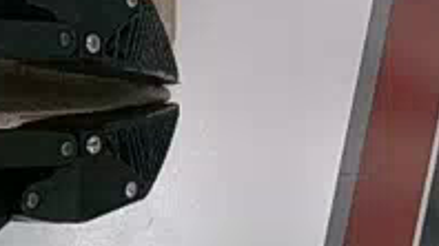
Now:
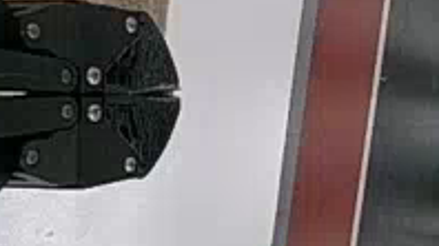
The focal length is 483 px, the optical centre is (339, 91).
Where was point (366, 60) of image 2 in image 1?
[432, 99]
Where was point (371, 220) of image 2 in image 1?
out of view
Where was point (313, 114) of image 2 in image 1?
[372, 152]
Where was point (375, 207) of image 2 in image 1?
out of view
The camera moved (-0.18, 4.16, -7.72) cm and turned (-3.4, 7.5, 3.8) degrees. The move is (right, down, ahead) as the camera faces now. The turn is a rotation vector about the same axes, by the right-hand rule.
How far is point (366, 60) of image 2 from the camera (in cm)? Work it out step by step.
Match in image 1: (432, 99)
Lens distortion: small
Corrected for the turn = (432, 99) rotated by (3.4, -7.5, -3.8) degrees = (367, 66)
Parallax in y = 66 - 60 = 6 px, too small to triangulate
Estimated depth ≈ 285.0 cm
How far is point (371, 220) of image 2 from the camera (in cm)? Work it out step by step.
Match in image 1: out of view, so can't triangulate
Estimated depth ≈ 332.2 cm
